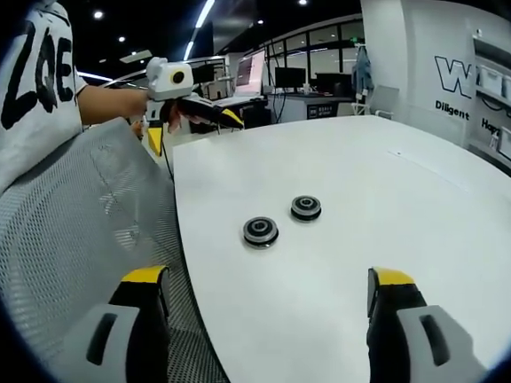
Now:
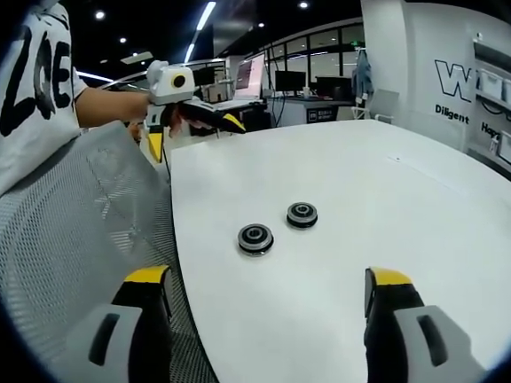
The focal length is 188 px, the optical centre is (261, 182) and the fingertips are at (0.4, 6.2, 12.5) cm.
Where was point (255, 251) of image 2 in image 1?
[260, 244]
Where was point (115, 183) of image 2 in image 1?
[118, 180]
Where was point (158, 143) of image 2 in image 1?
[158, 137]
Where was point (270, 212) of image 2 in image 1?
[274, 205]
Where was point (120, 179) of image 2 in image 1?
[123, 176]
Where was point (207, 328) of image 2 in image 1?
[213, 324]
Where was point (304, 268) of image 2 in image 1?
[309, 260]
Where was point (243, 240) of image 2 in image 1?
[248, 233]
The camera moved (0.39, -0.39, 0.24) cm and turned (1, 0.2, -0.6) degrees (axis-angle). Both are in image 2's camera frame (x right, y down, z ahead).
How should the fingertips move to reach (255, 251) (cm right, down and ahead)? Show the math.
Match in image 1: (260, 244)
Lens distortion: small
With the camera's turn undone = (260, 244) rotated by (-1, -0.2, 0.6) degrees = (259, 248)
Disparity in x = 259 − 255 = 4 px, too small to triangulate
Depth ≈ 21.0 cm
Right of the camera ≈ -0.8 cm
Down from the camera ≈ 8.1 cm
Offset = (right, down, depth) − fingertips = (-0.8, 8.1, 21.0) − (0.4, 6.2, 12.5) = (-1.2, 1.9, 8.5) cm
Is that point where the fingertips would close? no
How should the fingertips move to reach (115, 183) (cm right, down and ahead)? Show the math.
Match in image 1: (118, 180)
Lens distortion: too large to triangulate
Depth ≈ 21.5 cm
Right of the camera ≈ -21.5 cm
Down from the camera ≈ 0.1 cm
Offset = (right, down, depth) − fingertips = (-21.5, 0.1, 21.5) − (0.4, 6.2, 12.5) = (-21.9, -6.1, 9.0) cm
Is that point where the fingertips would close? no
